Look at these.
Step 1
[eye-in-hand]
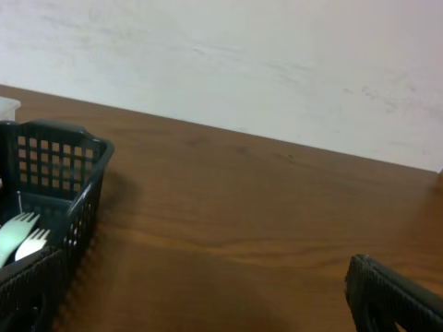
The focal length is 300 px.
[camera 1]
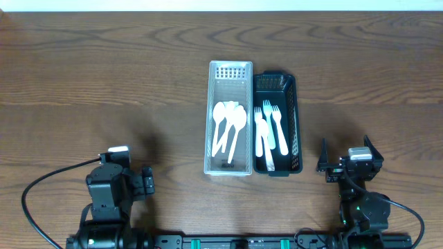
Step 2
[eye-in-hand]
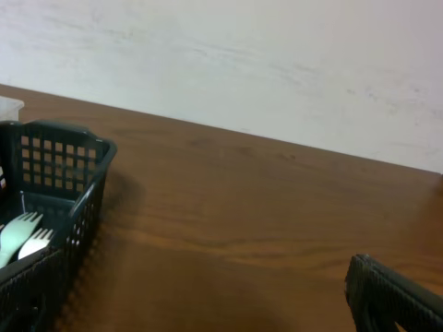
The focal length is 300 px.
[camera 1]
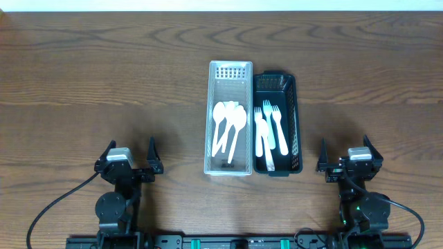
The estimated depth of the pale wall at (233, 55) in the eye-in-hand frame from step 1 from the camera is 55 cm.
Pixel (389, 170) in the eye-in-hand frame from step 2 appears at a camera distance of 64 cm.
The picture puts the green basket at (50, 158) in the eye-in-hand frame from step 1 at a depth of 31 cm.
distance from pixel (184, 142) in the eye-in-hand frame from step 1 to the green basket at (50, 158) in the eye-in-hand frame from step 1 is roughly 26 cm
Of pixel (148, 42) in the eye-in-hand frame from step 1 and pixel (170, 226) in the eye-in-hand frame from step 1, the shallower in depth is pixel (170, 226) in the eye-in-hand frame from step 1.
